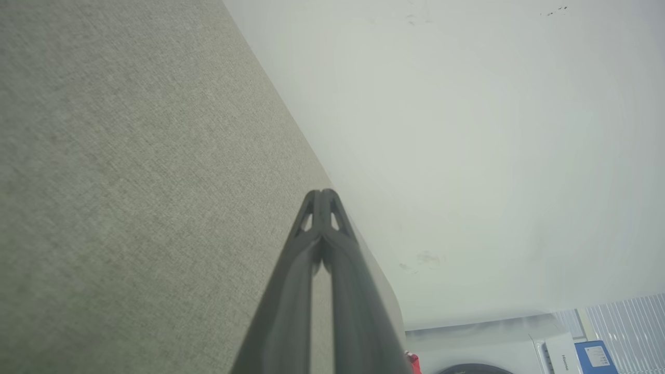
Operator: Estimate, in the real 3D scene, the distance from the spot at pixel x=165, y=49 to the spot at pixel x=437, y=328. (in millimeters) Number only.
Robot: 1398
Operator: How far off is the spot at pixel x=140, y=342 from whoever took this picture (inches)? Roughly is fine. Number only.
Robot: 5
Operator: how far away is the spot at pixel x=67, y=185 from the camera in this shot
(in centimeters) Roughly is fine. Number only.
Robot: 12
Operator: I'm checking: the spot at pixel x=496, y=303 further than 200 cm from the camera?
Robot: No
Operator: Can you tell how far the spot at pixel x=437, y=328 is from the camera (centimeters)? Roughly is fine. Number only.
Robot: 116
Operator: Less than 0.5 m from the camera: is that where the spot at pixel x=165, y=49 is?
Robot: Yes
